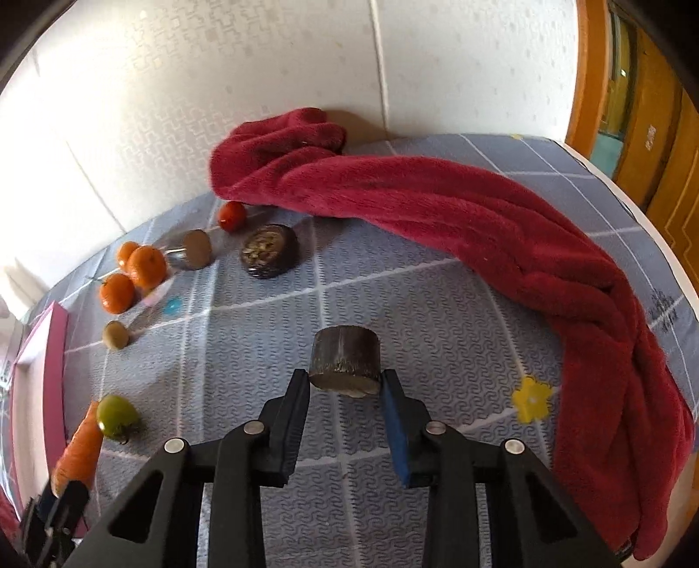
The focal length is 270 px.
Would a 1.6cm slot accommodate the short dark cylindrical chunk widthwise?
nope
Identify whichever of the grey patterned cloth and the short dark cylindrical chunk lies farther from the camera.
The grey patterned cloth is the farther one.
